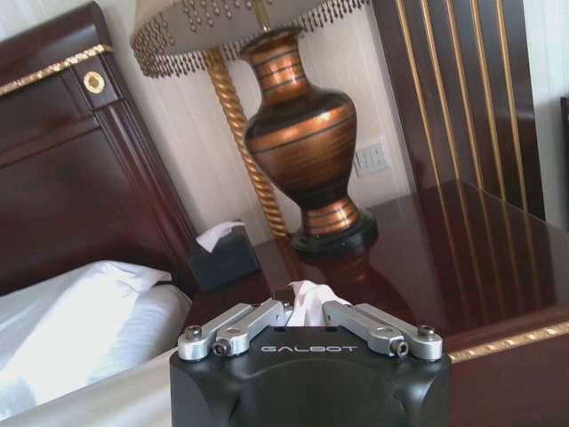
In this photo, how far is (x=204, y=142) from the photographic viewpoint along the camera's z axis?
3.025 ft

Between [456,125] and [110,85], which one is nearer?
[110,85]

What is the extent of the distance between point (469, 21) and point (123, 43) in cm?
79.0

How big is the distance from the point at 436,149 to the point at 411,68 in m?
0.210

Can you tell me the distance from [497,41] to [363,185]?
1.457 ft

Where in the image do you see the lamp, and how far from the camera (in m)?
(297, 132), 0.609 m

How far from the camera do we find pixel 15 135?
79.2cm

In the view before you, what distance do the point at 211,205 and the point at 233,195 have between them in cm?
7.3

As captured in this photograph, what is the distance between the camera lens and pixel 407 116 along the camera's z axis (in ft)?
2.815

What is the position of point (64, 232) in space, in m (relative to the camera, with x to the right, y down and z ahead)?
(-0.551, 0.043, 0.881)

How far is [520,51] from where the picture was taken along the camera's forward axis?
777mm

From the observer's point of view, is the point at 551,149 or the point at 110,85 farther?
the point at 551,149

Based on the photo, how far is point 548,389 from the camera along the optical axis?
46.3cm

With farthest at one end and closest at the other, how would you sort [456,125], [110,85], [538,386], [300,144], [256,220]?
1. [256,220]
2. [456,125]
3. [110,85]
4. [300,144]
5. [538,386]

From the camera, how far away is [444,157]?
2.898ft

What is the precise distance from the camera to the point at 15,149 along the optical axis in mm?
802

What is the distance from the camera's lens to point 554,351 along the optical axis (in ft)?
1.452

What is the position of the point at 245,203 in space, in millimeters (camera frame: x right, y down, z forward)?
(-99, -35, 989)
